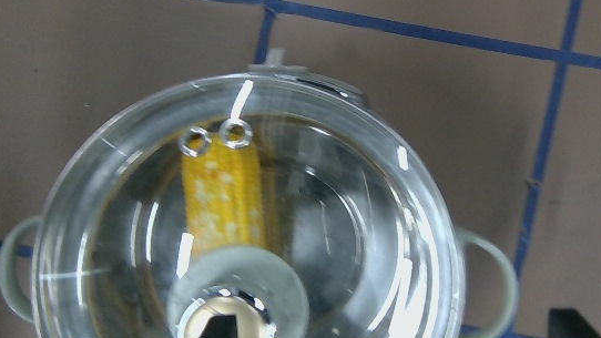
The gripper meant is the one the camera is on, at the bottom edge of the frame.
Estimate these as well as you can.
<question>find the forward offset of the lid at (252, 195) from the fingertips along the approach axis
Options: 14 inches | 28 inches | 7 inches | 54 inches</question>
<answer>7 inches</answer>
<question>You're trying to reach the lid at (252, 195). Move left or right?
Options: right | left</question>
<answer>left</answer>
